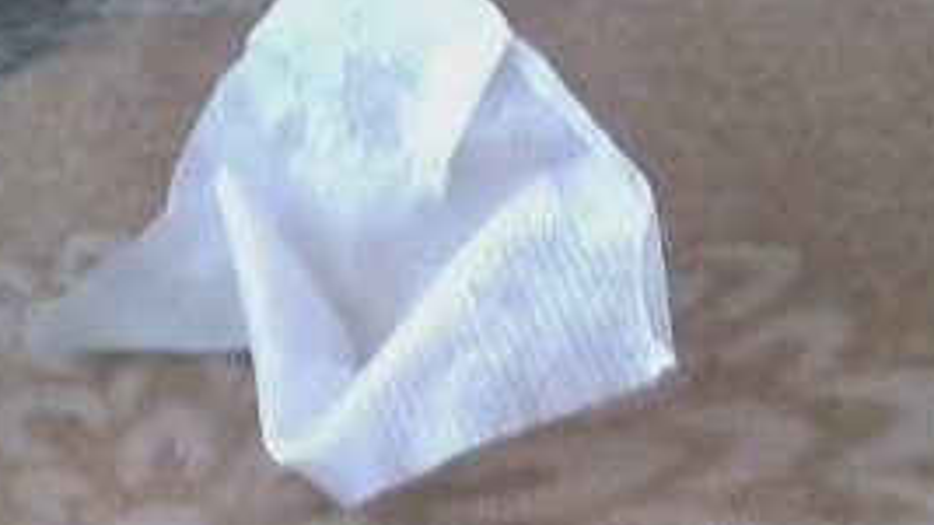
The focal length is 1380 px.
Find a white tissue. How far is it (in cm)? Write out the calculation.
Location: (404, 218)
Endpoints: (270, 454), (551, 66)
Apparent size = sqrt((551 - 270)^2 + (454 - 66)^2) = 479 px
True size: about 13.0 cm
Distance = focal length * true size / apparent size = 1380 * 13.0 / 479 = 37.5 cm
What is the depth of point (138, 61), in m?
0.765
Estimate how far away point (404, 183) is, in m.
0.398
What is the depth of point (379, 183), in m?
0.403
